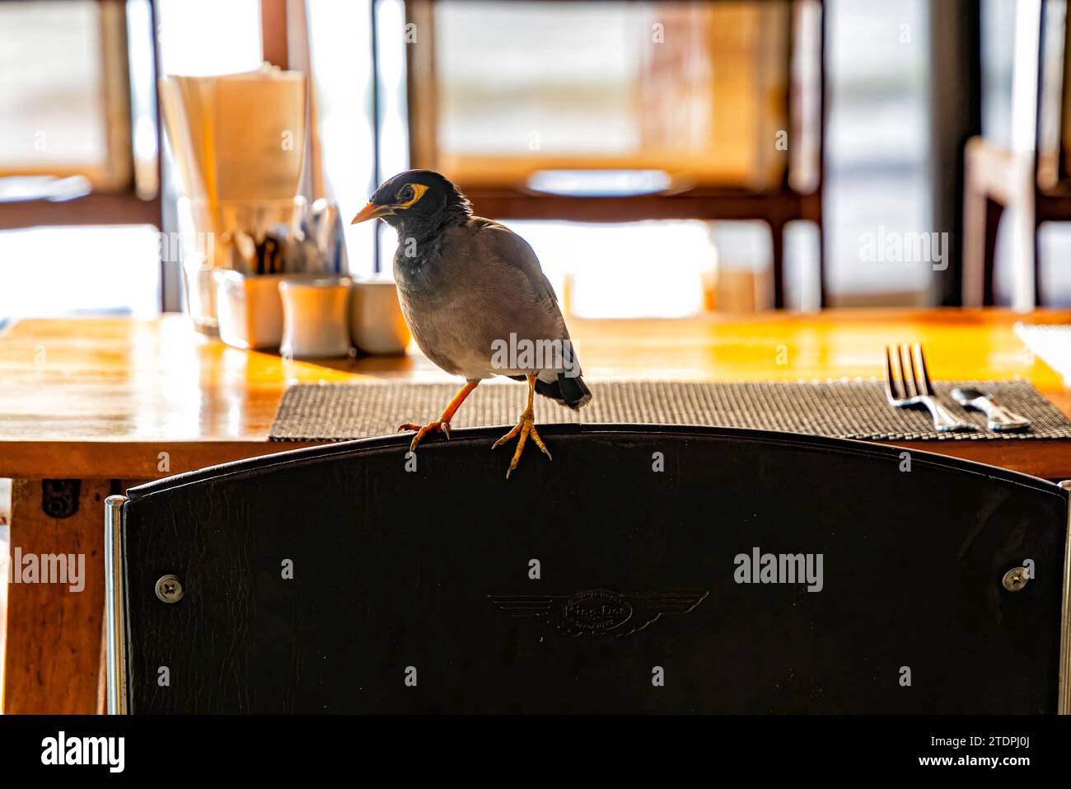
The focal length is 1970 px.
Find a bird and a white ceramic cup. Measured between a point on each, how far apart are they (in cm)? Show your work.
Bird: pixel (474, 302), depth ≈ 103.8 cm
White ceramic cup: pixel (315, 317), depth ≈ 147.5 cm
Offset across the image ≈ 13.4 cm
Depth offset = 147.5 - 103.8 = 43.7 cm
Distance = √(offset across the image² + depth offset²) = √(13.4² + 43.7²) = 45.7 cm
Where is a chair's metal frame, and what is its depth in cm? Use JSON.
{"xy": [114, 603], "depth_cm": 83.2}
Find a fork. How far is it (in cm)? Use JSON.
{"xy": [916, 387], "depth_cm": 131.2}
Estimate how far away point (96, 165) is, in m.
2.13
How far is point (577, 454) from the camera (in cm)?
83.0
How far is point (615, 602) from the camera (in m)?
0.84
